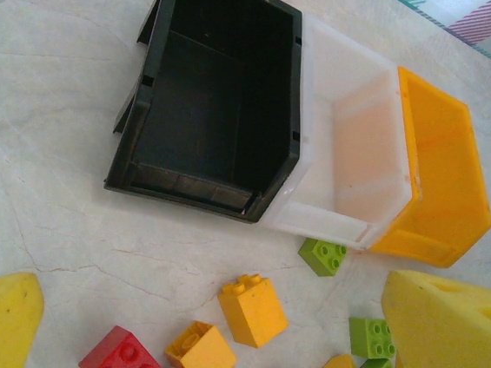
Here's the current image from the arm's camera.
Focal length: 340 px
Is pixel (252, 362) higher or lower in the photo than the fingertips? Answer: lower
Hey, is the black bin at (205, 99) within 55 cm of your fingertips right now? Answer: yes
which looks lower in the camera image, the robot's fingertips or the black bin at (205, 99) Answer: the robot's fingertips
